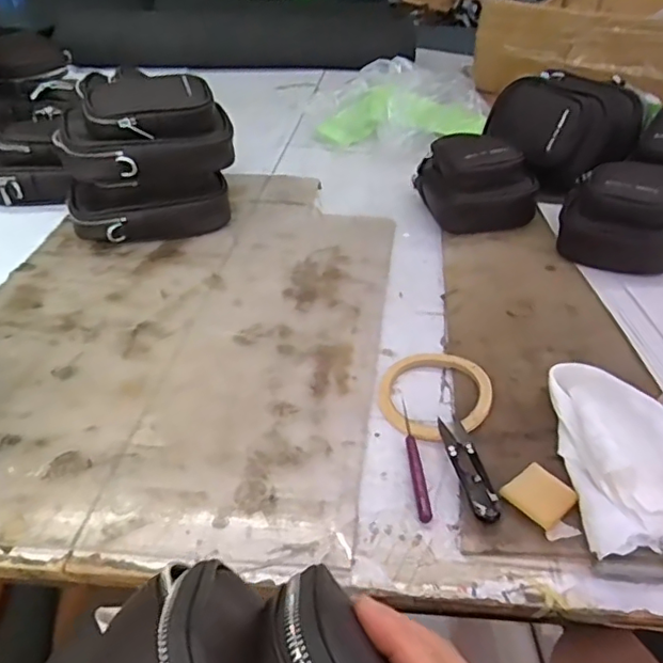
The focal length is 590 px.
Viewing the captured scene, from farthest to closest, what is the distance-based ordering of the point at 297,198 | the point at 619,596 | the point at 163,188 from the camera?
the point at 297,198 > the point at 163,188 > the point at 619,596

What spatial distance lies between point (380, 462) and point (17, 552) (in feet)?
0.789

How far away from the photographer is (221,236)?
0.707 meters

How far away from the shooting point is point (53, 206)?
0.761 metres

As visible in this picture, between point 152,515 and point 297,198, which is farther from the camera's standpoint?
point 297,198

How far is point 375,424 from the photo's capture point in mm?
472

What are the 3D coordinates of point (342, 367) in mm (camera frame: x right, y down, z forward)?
(10, 32, 518)

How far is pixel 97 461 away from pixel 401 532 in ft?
0.726

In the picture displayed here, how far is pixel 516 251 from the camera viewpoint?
673mm

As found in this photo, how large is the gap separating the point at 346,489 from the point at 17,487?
22.2 cm

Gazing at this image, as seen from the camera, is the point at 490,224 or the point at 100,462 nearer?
the point at 100,462

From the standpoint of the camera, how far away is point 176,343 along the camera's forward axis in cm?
54.5

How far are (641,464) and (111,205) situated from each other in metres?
0.587

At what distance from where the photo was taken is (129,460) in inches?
17.13

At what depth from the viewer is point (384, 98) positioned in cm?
93.3

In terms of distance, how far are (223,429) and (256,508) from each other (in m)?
0.080

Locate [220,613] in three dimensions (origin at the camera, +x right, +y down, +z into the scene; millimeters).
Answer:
(-43, 109, 233)

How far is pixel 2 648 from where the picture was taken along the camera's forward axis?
0.944m

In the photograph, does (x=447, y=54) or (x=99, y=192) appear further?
(x=447, y=54)

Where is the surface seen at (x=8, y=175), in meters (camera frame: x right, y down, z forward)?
(-0.390, -0.189, 0.750)

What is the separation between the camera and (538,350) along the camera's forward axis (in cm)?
52.9

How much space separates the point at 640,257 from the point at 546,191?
0.605 feet

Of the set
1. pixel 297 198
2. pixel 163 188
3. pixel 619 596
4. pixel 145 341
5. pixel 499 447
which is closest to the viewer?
pixel 619 596
